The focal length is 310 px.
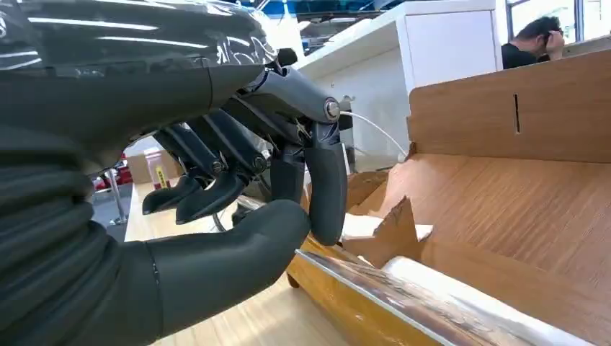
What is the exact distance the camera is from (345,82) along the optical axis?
2.406 ft

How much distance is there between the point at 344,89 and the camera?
29.27 inches

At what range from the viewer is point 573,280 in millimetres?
131

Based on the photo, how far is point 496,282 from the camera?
0.147 metres

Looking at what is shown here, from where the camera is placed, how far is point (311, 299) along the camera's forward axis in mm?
247

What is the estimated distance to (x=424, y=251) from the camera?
188 millimetres

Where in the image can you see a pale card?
[364,226]
